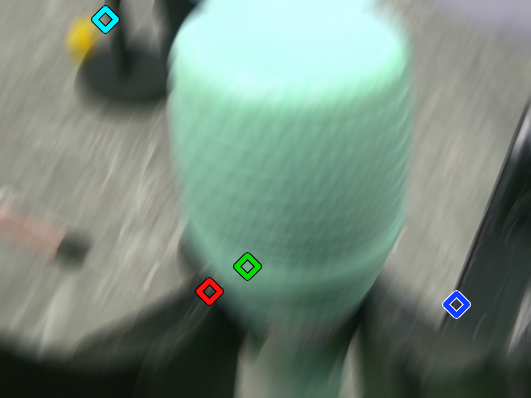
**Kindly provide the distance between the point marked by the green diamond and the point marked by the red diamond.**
The point marked by the red diamond lies at a distance from the point marked by the green diamond of about 1 inch.

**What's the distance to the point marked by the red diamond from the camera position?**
Seen from the camera, the point marked by the red diamond lies at a depth of 4 inches.

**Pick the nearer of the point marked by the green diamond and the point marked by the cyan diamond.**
The nearer to the camera, of the point marked by the green diamond and the point marked by the cyan diamond, is the point marked by the green diamond.

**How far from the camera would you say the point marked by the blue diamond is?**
Relative to the camera, the point marked by the blue diamond sits at a depth of 16 inches.

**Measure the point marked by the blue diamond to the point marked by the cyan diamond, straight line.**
Between the point marked by the blue diamond and the point marked by the cyan diamond, the distance is 22 inches.

